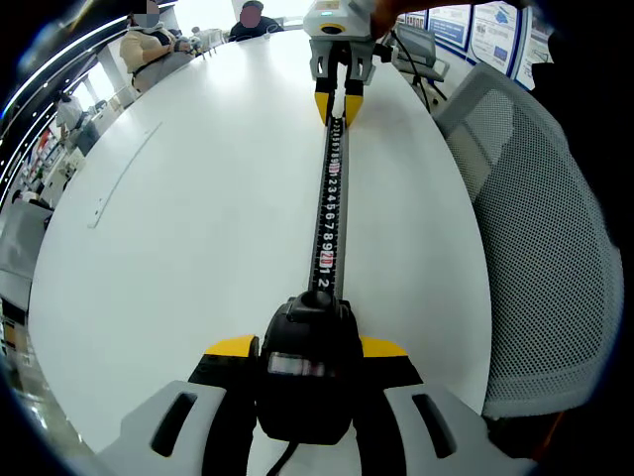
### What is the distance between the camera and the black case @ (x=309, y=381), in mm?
The depth is 70 mm.

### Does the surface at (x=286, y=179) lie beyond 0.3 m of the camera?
no

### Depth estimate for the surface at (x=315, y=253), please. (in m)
About 0.177 m.

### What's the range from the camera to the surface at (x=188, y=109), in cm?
I'd say 36.2 cm.

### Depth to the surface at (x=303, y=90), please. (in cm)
I'd say 33.3 cm.

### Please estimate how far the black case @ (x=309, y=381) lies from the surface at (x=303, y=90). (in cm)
Close to 43.9 cm.

